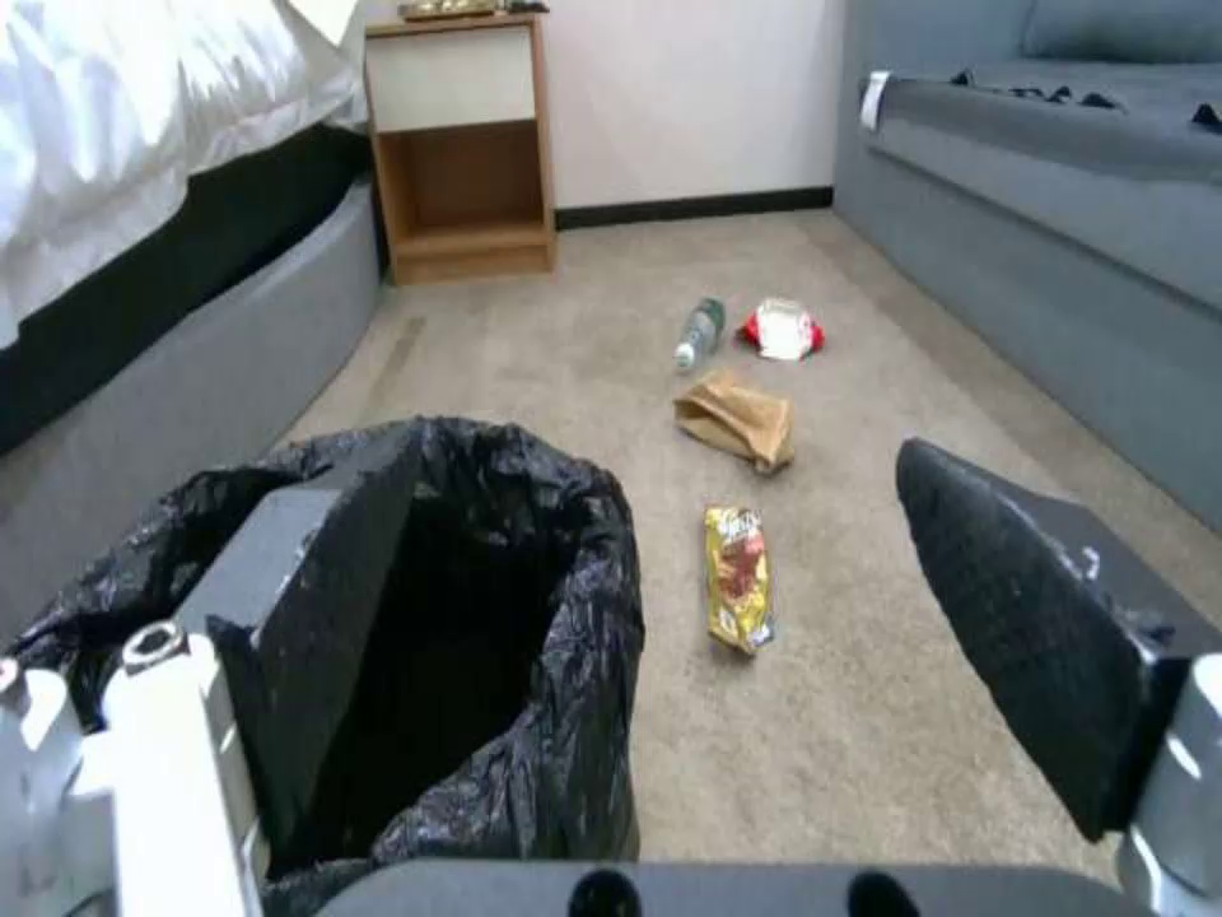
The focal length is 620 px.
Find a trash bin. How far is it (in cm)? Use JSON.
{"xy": [434, 679], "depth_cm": 41.3}
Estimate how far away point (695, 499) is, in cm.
81.0
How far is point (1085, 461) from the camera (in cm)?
83.3
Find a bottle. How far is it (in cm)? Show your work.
Location: (707, 320)
Opposite edges: (686, 370), (714, 300)
Size in pixels = √((714 − 686)² + (370 − 300)²) = 75 px
True size ≈ 13.6 cm
Depth = focal length × true size ÷ size in pixels = 620 × 13.6 ÷ 75 = 112.4 cm
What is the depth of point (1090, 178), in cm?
83.4
